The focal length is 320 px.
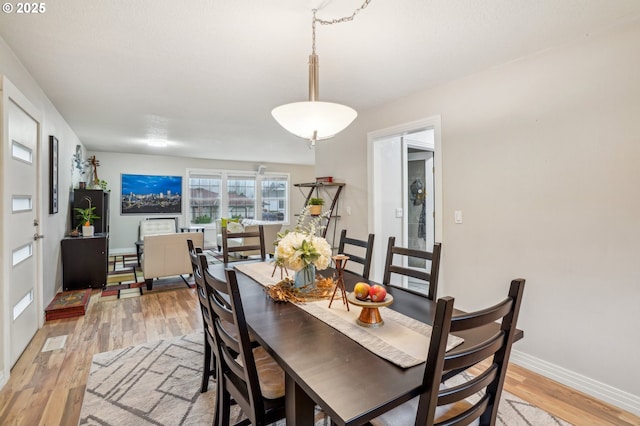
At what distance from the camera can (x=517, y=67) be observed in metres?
2.45

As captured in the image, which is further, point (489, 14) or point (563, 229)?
point (563, 229)

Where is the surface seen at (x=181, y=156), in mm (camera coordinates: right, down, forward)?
(-3403, -1388, 7797)

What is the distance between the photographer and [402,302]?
1.65 m

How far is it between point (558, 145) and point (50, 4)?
3324 mm

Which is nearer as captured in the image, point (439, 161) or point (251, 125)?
point (439, 161)

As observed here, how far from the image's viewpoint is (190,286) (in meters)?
4.57

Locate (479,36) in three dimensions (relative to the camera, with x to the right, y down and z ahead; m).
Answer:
(1.07, -1.18, 2.13)

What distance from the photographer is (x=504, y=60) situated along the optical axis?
97.1 inches

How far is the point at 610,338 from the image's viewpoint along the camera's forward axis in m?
2.02

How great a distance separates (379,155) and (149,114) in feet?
9.79

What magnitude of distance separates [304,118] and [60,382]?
95.3 inches

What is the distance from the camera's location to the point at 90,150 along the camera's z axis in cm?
688

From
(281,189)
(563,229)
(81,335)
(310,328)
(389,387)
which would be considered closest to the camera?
(389,387)

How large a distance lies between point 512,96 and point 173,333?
3.57 metres

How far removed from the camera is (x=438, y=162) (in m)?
3.05

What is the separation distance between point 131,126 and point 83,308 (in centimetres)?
267

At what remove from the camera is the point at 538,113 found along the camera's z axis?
2.34m

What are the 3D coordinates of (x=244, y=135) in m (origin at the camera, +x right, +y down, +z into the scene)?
(-1.29, -1.32, 5.42)

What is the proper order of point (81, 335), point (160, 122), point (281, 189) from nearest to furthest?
point (81, 335) → point (160, 122) → point (281, 189)

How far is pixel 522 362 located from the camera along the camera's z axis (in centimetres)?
245

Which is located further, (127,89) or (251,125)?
(251,125)

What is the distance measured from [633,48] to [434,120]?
4.55 ft
